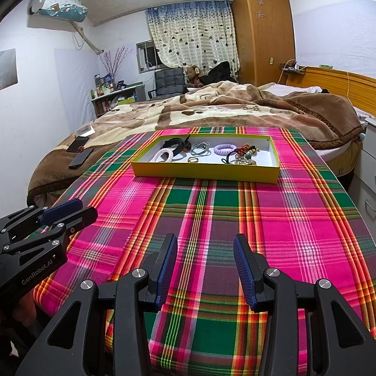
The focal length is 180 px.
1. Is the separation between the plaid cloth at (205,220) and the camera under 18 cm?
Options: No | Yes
No
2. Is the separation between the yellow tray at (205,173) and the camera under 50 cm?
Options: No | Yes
Yes
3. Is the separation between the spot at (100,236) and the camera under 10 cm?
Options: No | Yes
No
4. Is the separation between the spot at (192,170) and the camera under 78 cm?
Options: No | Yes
Yes
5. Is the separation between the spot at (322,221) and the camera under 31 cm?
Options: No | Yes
Yes
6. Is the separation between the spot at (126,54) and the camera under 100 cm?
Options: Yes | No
No
